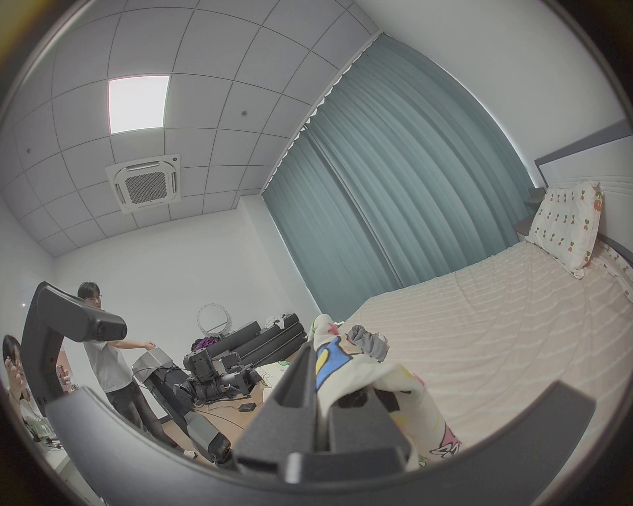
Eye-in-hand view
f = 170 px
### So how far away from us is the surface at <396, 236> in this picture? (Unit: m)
1.762 meters.

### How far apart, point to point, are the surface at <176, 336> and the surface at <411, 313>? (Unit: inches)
114.7 inches.

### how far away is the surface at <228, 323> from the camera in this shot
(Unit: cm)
240.6 centimeters.

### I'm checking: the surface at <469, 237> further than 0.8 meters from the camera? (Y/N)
Y.

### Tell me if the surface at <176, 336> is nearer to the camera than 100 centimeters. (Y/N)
N.

